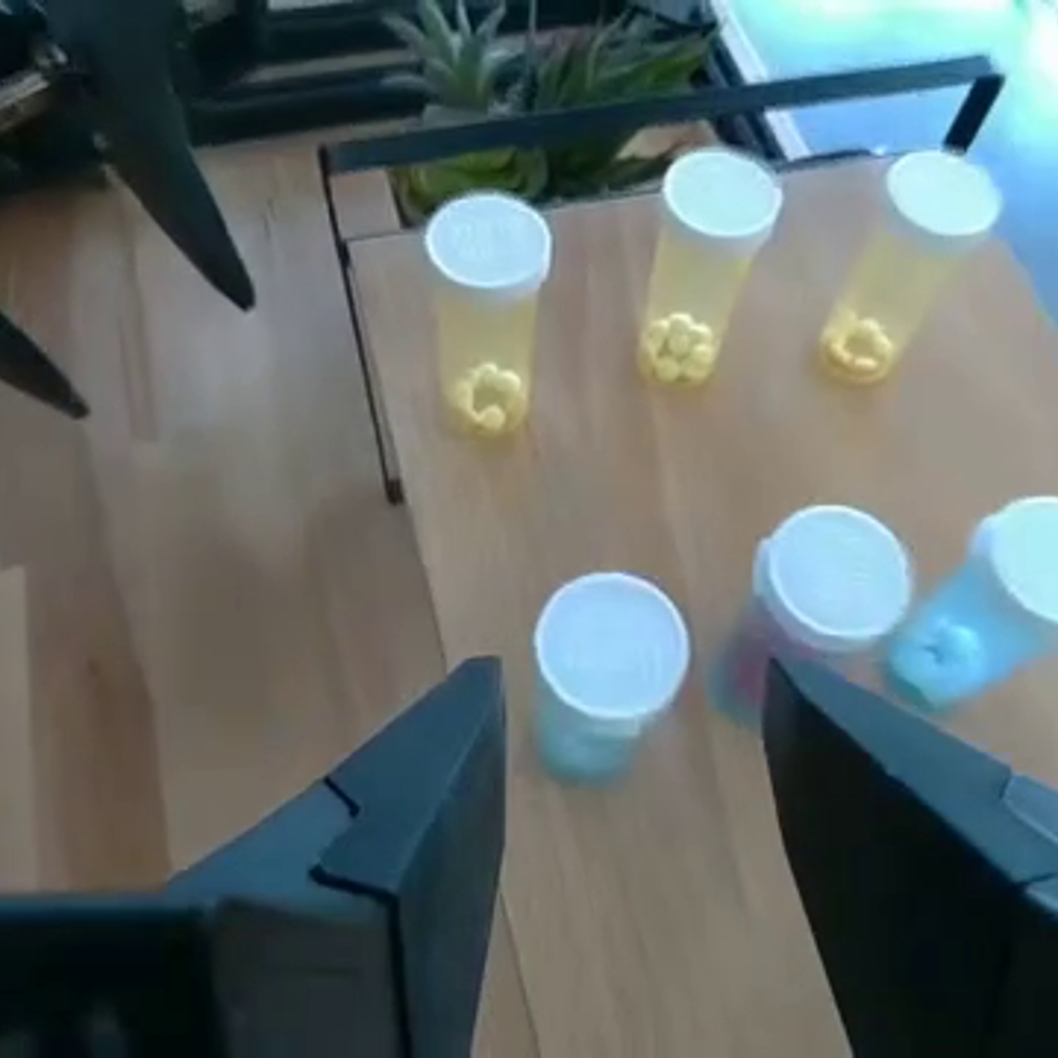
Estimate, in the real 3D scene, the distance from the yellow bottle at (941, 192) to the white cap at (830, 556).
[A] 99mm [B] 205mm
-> [A]
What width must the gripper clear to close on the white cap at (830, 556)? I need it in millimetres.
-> 25mm
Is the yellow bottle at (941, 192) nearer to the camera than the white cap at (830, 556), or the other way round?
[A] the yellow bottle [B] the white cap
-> [B]
